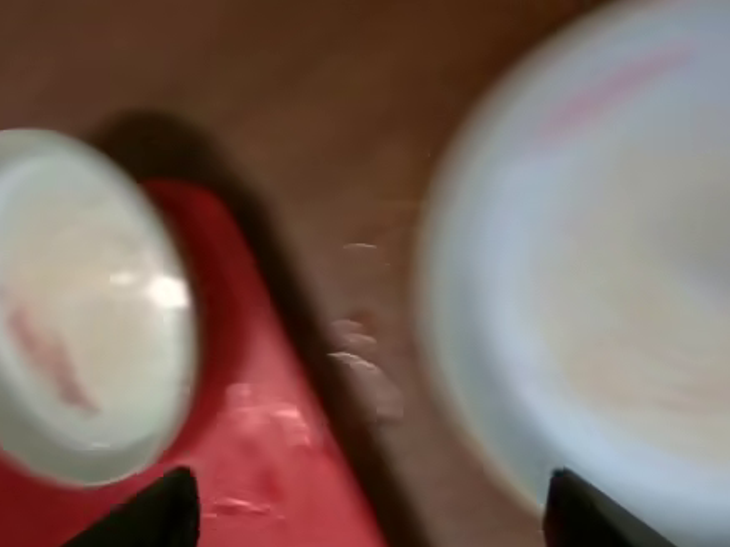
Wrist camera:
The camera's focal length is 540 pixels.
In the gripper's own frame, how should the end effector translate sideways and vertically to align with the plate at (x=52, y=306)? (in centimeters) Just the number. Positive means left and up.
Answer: (17.6, -5.6)
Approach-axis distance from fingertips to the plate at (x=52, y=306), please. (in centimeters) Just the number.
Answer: 19.1
